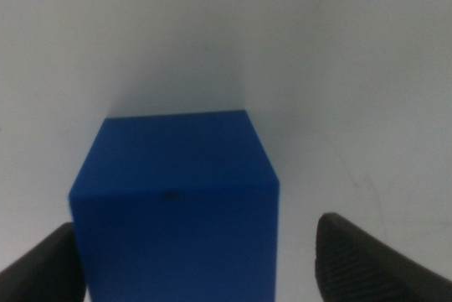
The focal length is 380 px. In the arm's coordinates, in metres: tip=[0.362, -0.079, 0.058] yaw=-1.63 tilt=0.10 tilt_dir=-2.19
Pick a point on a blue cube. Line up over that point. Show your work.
Blue cube: pixel (174, 201)
Where the gripper would land: (203, 249)
Offset right in the image ≈ -0.009 m
Offset up in the image ≈ 0.028 m
Image right, in the arm's axes = (cos(yaw), sin(yaw)) = (cos(-1.63), sin(-1.63)) = (-0.059, -0.998)
Image up, in the arm's axes = (-sin(yaw), cos(yaw)) = (0.998, -0.059)
Move = offset right × image right + offset up × image up = -0.009 × (-0.059, -0.998) + 0.028 × (0.998, -0.059) = (0.028, 0.007) m
New position = tip + move = (0.362, -0.079) + (0.028, 0.007) = (0.390, -0.072) m
Length of the move = √(0.028² + 0.007²) = 0.029 m
Lined up before the move (within 0.02 m)? 0.029 ≥ 0.02, so no
